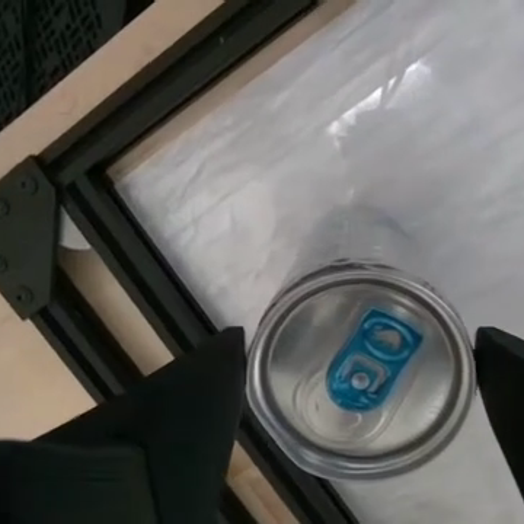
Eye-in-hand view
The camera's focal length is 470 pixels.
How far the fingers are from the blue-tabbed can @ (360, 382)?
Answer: ~1.0 cm
